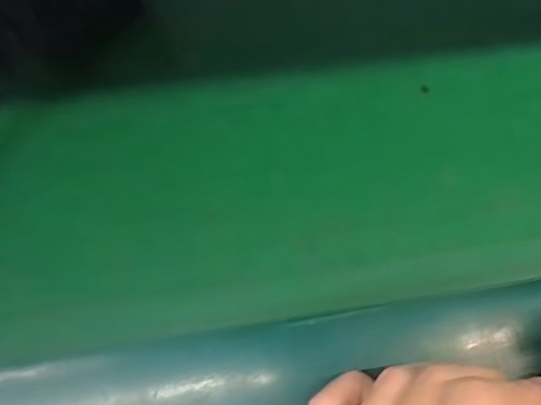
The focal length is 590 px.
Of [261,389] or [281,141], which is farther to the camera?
[281,141]

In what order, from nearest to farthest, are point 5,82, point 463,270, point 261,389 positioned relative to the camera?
point 261,389
point 463,270
point 5,82

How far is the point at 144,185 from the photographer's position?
0.304 m

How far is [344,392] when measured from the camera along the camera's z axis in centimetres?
22.0

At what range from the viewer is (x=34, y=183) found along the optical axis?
1.002ft

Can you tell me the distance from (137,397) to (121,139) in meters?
0.130

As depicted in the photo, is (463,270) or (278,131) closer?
(463,270)

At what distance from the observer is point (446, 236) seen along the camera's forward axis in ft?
0.927

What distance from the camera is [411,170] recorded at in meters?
0.297

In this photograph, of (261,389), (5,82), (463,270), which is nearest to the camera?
(261,389)

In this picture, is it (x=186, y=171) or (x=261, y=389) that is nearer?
(x=261, y=389)

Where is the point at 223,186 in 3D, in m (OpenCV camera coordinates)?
(-0.022, -0.007, 0.300)

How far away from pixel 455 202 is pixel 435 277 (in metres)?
0.042

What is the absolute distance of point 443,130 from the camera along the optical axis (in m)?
0.305

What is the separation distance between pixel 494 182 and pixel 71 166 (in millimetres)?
212

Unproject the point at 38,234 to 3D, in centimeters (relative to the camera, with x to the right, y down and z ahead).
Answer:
(-10.7, 1.6, 29.5)

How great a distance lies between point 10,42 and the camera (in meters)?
0.310

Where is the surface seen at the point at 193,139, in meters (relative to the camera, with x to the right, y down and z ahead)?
(-0.037, -0.031, 0.311)

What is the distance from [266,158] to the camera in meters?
0.304

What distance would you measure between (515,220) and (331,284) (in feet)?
0.332

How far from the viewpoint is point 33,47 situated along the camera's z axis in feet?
1.026

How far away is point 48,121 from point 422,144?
18.8cm

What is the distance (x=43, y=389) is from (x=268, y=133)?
156mm
